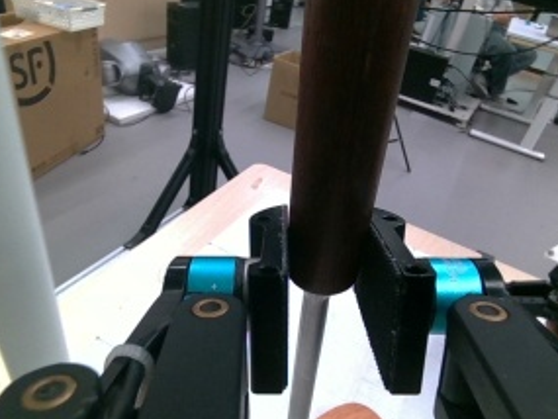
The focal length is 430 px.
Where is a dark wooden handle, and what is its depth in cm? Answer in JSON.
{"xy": [359, 18], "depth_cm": 6.7}
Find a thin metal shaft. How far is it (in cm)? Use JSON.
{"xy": [314, 302], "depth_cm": 10.5}
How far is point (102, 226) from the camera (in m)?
1.54
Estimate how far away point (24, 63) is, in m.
1.47
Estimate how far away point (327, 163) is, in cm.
8.1
